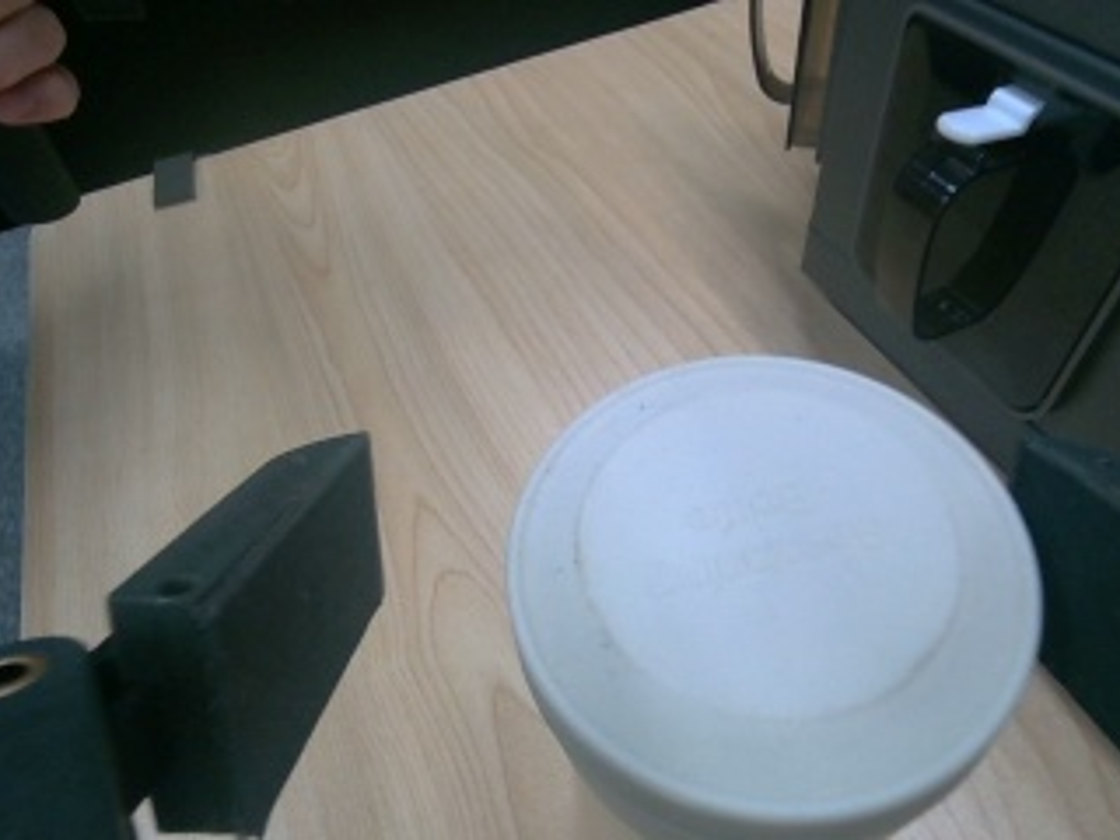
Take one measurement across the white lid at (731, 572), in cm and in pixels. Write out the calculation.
Actual size ≈ 6.7 cm
Edge pixels: (526, 490), (1020, 688)
Apparent size = sqrt((1020 - 526)^2 + (688 - 490)^2) = 532 px
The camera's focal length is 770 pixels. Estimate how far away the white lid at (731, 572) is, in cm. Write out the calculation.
Distance from the camera = focal length * actual size / apparent size = 770 * 6.7 / 532 = 9.7 cm
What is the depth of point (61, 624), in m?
0.26
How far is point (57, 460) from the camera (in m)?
0.31
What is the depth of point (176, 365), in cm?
33.9
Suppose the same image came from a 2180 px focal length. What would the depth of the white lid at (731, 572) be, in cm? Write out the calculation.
Distance from the camera = focal length * actual size / apparent size = 2180 * 6.7 / 532 = 27.5 cm
